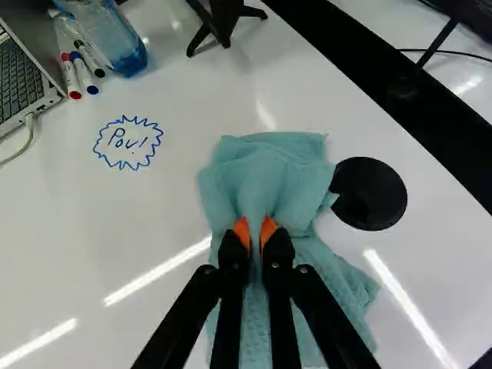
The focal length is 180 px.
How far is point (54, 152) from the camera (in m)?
0.280
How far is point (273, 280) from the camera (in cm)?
11.5
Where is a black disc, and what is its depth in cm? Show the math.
Location: (369, 194)
Opposite edges: (368, 157), (368, 231)
Size in pixels = 231 - 157 = 74 px
True size ≈ 8.9 cm
Distance = focal length × true size / size in pixels = 180 × 8.9 / 74 = 21.6 cm
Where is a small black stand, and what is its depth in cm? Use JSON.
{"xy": [224, 18], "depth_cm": 22.5}
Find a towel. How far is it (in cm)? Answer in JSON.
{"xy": [269, 173], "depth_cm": 20.5}
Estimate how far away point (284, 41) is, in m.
0.298
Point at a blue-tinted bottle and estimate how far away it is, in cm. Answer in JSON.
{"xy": [116, 46], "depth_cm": 26.6}
